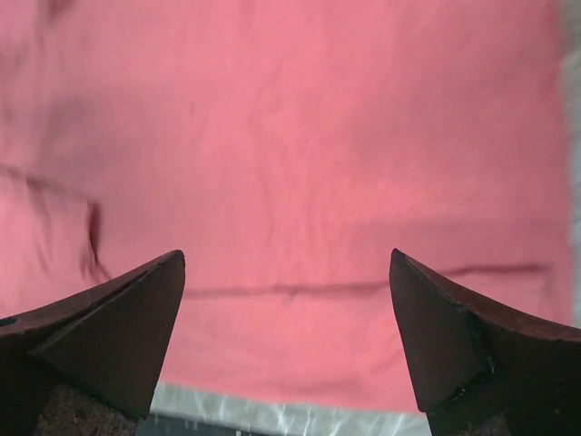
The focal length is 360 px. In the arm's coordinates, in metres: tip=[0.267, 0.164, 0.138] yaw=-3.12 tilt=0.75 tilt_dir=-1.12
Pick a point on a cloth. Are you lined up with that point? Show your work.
Cloth: pixel (283, 141)
Spot straight below the gripper: (355, 207)
Gap right in the picture ≈ -0.057 m
Gap up in the picture ≈ 0.049 m
Picture right, in the arm's axes = (cos(yaw), sin(yaw)) = (cos(-3.12), sin(-3.12)) = (-1.000, -0.022)
Picture up, in the arm's axes = (-sin(yaw), cos(yaw)) = (0.022, -1.000)
Move = gap right × picture right + gap up × picture up = -0.057 × (-1.000, -0.022) + 0.049 × (0.022, -1.000) = (0.058, -0.048) m
Goal = tip + move = (0.267, 0.164) + (0.058, -0.048) = (0.325, 0.116) m
Distance to move = √(0.058² + (-0.048)²) = 0.075 m
Lined up (within 0.02 m)? 0.075 ≥ 0.02, so no
